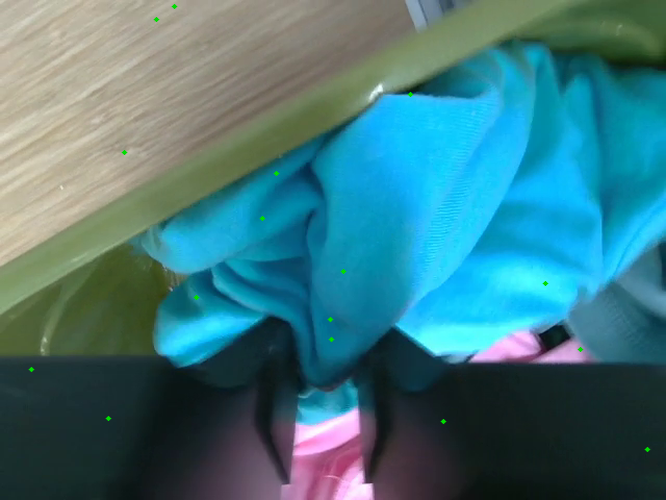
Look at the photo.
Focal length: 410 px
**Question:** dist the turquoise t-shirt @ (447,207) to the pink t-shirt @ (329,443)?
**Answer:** around 198 millimeters

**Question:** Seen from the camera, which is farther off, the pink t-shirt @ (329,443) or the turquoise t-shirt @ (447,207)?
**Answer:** the pink t-shirt

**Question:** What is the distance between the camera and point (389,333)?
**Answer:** around 100 millimeters

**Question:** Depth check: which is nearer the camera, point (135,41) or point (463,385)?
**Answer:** point (463,385)

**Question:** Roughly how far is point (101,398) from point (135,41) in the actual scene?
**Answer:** around 253 millimeters

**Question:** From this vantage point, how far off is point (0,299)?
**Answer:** around 96 millimeters

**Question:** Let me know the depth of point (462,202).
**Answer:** around 102 millimeters

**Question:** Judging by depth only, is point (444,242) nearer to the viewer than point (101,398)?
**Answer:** no

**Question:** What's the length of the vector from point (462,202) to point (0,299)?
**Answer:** around 114 millimeters

